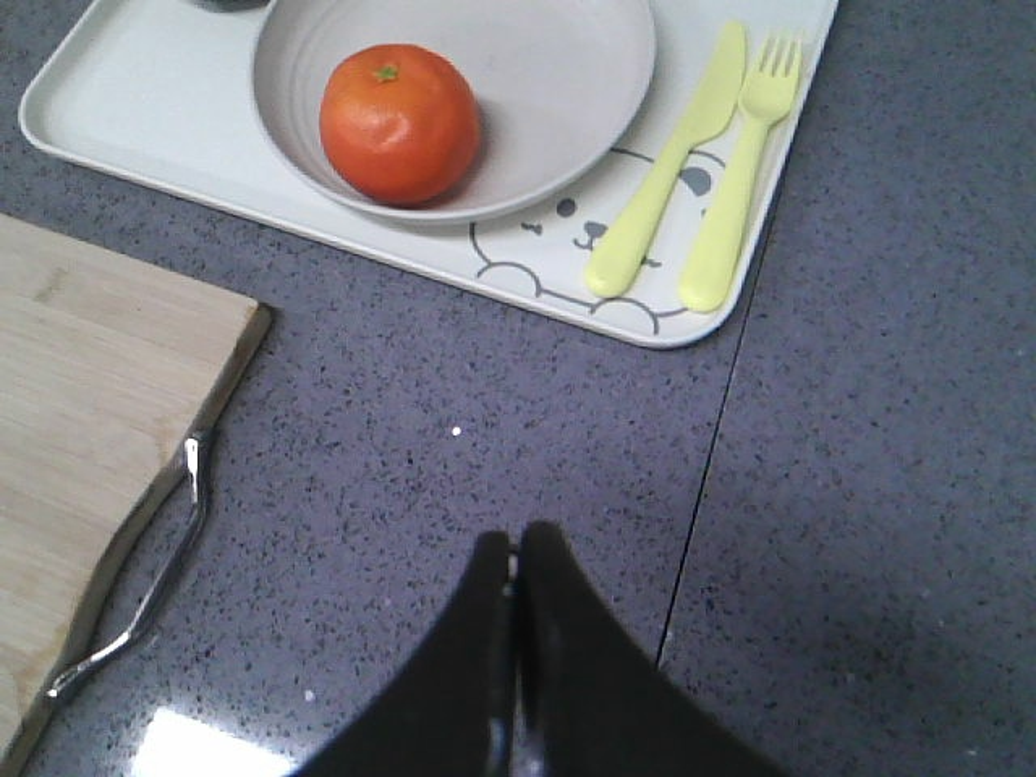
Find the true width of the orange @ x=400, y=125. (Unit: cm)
about 7.1 centimeters
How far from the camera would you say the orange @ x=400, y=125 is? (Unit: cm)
about 34.1 centimeters
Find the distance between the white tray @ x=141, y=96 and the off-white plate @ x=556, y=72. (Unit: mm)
about 221 millimeters
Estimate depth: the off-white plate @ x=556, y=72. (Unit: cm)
about 41.7 centimeters
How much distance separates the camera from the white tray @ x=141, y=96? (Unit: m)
about 0.428 meters
